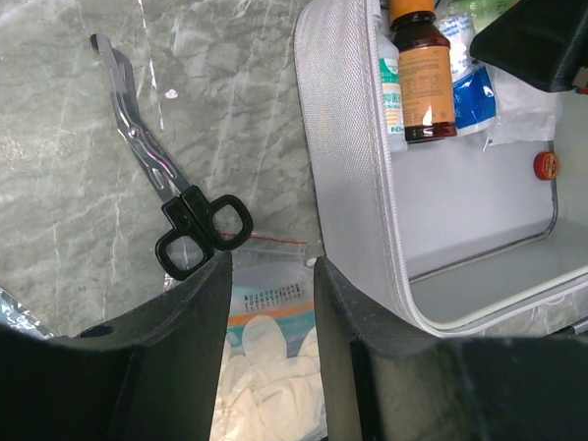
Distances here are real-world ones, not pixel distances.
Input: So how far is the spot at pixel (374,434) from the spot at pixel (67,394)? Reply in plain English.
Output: ~0.045 meters
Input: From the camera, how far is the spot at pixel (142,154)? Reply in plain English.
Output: 0.222 meters, roughly.
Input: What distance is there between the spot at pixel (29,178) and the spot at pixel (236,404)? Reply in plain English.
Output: 0.180 meters or so.
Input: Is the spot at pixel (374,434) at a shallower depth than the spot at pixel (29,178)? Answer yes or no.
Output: yes
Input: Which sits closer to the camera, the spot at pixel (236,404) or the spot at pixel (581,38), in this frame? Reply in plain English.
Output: Should be the spot at pixel (581,38).
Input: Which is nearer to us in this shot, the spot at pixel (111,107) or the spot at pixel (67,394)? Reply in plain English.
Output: The closer one is the spot at pixel (67,394).
